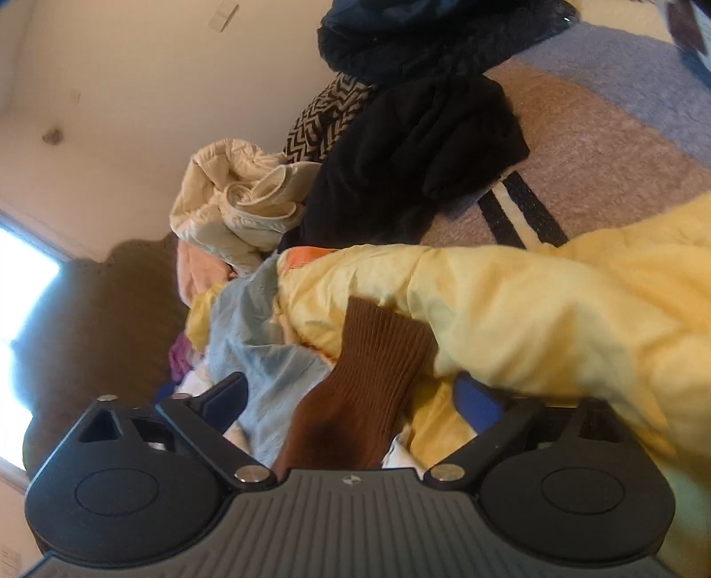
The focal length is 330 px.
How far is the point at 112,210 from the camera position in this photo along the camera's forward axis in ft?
5.006

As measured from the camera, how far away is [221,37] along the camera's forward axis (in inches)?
45.93

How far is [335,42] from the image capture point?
36.2 cm

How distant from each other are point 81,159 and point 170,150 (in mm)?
726

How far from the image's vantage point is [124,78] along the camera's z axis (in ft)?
4.075

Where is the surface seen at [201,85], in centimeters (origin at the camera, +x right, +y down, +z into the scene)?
(-77.4, -110.4, 134.9)

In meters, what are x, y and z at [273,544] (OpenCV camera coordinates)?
(-0.012, 0.038, 0.040)

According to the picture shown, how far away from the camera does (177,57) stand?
3.979 feet

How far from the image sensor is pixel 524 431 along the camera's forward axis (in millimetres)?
69

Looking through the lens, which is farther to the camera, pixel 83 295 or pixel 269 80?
pixel 269 80

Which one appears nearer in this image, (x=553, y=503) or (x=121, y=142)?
(x=553, y=503)

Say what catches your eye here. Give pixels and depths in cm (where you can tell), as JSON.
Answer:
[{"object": "light blue cloth", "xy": [258, 356], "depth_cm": 23.2}, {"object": "cream jacket", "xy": [231, 200], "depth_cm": 45.1}, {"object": "yellow quilt", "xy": [556, 303]}]

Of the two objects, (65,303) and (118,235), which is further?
(118,235)

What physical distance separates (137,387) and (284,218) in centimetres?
123.7

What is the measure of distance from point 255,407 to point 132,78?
6.626 feet

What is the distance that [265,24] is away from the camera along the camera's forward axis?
3.728 feet

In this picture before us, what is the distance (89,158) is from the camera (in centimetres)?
155.4

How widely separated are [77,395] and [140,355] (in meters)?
0.365
